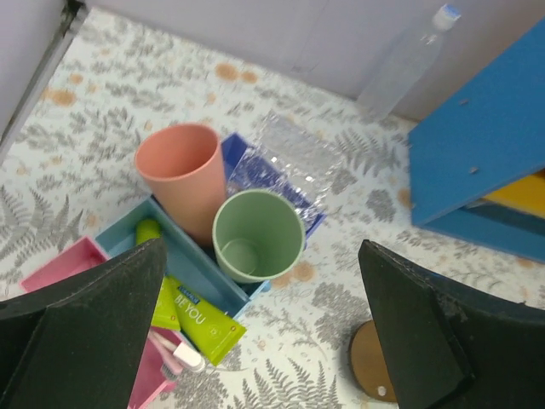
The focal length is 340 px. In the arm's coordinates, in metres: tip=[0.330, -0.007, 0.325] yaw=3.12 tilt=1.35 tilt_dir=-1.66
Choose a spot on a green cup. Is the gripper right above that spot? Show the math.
Green cup: at (258, 230)
Where the gripper would land: (193, 318)
Error right in the picture ≈ 0.062 m
Error up in the picture ≈ 0.100 m
Picture right, in the arm's axes = (cos(yaw), sin(yaw)) = (cos(3.12), sin(3.12)) = (-1.000, 0.022)
Picture up, in the arm's axes = (-sin(yaw), cos(yaw)) = (-0.022, -1.000)
Move = error right * picture right + error up * picture up = 0.062 * (-1.000, 0.022) + 0.100 * (-0.022, -1.000) = (-0.064, -0.099) m
Goal = tip + move = (0.330, -0.007) + (-0.064, -0.099) = (0.266, -0.106) m
Distance to move = sqrt((-0.064)^2 + (-0.099)^2) = 0.118 m
Lined up (within 0.02 m)? 0.118 >= 0.02, so no
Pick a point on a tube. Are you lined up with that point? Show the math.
Tube: at (215, 332)
Where the gripper would land: (193, 318)
Error right in the picture ≈ 0.021 m
Error up in the picture ≈ -0.014 m
Picture right, in the arm's axes = (cos(yaw), sin(yaw)) = (cos(3.12), sin(3.12)) = (-1.000, 0.022)
Picture up, in the arm's axes = (-sin(yaw), cos(yaw)) = (-0.022, -1.000)
Move = error right * picture right + error up * picture up = 0.021 * (-1.000, 0.022) + (-0.014) * (-0.022, -1.000) = (-0.021, 0.014) m
Goal = tip + move = (0.330, -0.007) + (-0.021, 0.014) = (0.309, 0.007) m
Distance to move = sqrt((-0.021)^2 + 0.014^2) = 0.025 m
Lined up (within 0.02 m)? 0.025 >= 0.02, so no
